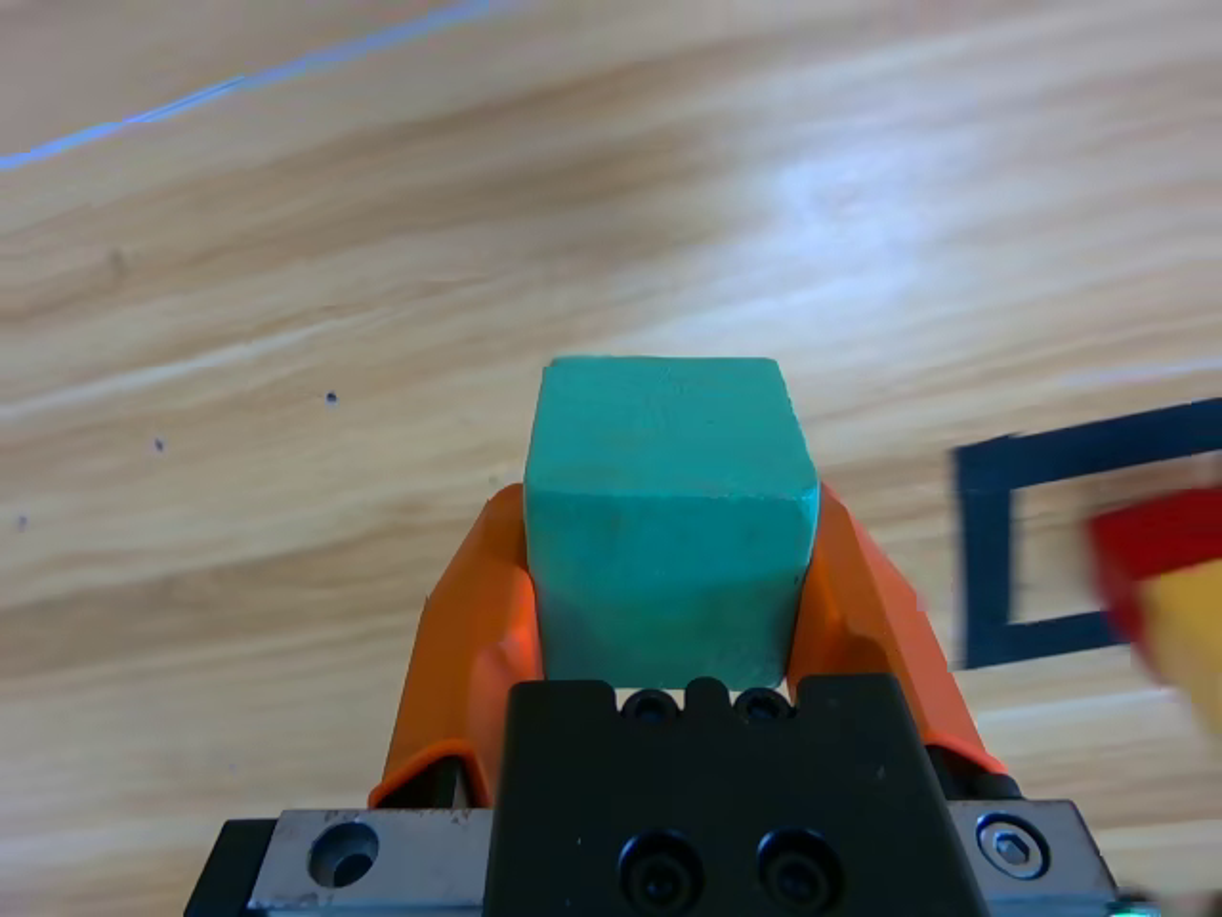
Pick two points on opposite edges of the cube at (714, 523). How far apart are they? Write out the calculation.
True span: about 4.2 cm
Edge pixels: (526, 523), (816, 523)
Span in pixels = 816 - 526 = 290 px
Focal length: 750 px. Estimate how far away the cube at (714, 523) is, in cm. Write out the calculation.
Distance from the camera = focal length * true span / span in pixels = 750 * 4.2 / 290 = 10.9 cm
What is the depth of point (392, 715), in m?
0.319
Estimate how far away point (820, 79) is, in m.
0.184
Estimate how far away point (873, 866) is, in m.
0.061
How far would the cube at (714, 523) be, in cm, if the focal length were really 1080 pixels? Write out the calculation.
Distance from the camera = focal length * true span / span in pixels = 1080 * 4.2 / 290 = 15.6 cm
